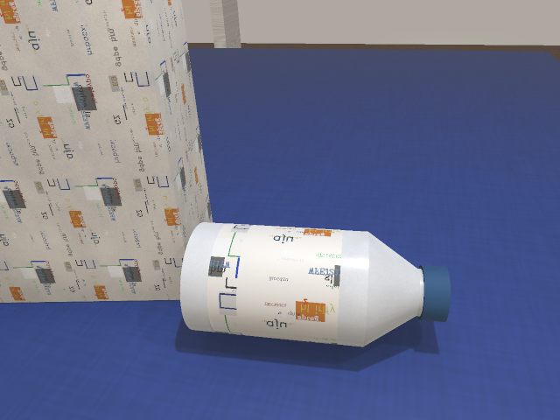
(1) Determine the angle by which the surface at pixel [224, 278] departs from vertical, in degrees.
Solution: 38
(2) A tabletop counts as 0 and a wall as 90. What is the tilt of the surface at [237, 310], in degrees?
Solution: 81
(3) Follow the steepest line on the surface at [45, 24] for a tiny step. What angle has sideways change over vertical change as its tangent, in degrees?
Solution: 0
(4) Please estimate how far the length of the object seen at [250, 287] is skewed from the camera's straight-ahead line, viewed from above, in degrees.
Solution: 79
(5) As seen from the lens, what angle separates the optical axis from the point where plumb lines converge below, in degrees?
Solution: 59
